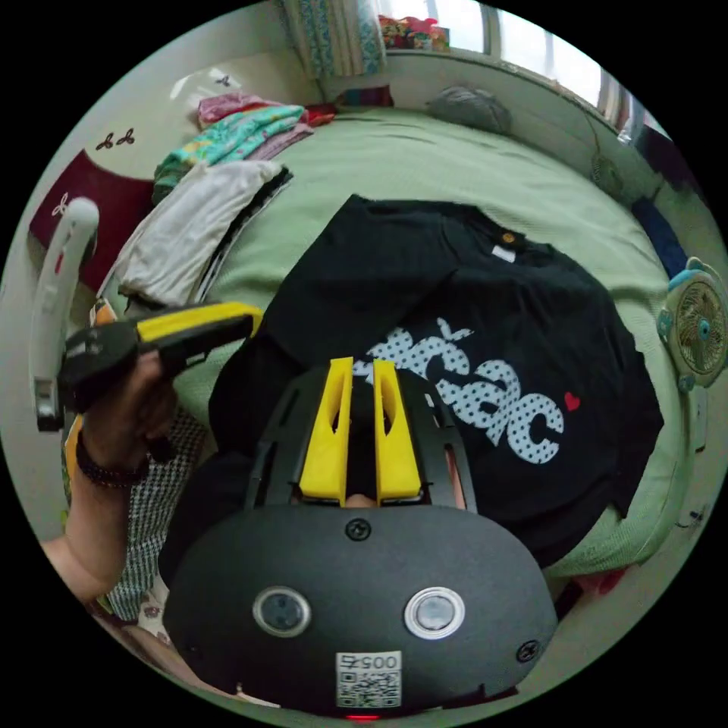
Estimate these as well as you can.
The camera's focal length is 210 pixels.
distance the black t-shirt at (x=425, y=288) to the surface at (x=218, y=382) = 28 centimeters.
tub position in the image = No tub visible.
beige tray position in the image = Beige tray not found.
